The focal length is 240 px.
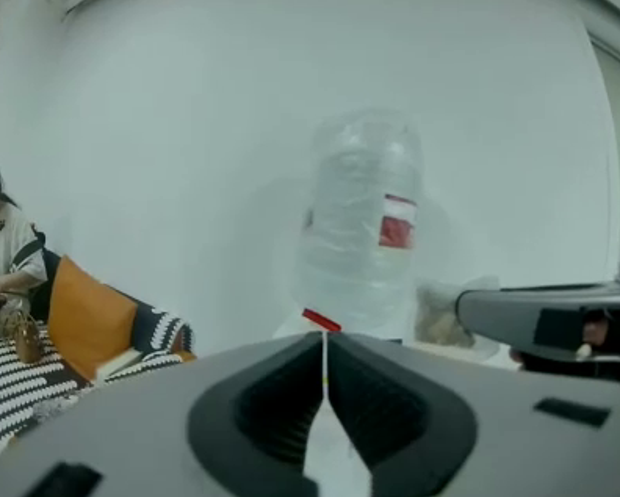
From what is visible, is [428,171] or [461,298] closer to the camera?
[461,298]

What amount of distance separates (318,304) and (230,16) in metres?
1.296

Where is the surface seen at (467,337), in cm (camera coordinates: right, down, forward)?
(11.1, 6.7, 14.6)

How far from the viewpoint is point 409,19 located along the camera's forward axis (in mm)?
635

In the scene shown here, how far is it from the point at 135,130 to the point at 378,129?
1095 mm

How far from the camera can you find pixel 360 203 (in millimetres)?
423

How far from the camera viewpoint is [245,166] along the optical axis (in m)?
0.777

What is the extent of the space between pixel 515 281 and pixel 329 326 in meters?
0.658

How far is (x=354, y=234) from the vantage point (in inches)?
16.89

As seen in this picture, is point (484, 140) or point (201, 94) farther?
point (201, 94)

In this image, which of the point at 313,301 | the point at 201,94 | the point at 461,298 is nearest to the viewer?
the point at 461,298

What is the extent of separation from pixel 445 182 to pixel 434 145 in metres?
0.131

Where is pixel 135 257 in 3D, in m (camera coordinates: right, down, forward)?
(-0.732, 0.056, 0.885)

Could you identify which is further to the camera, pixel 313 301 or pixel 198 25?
pixel 198 25

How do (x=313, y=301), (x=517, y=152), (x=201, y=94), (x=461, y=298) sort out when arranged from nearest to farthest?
(x=461, y=298) → (x=313, y=301) → (x=517, y=152) → (x=201, y=94)

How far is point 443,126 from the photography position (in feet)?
2.114

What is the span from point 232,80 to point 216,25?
40.0 cm

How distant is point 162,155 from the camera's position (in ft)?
2.778

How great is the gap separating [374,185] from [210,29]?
1.159 metres

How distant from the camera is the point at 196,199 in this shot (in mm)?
817

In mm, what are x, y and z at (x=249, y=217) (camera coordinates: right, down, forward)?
(-203, -103, 779)

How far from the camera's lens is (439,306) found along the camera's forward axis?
15.6cm

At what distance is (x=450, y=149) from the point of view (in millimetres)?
646
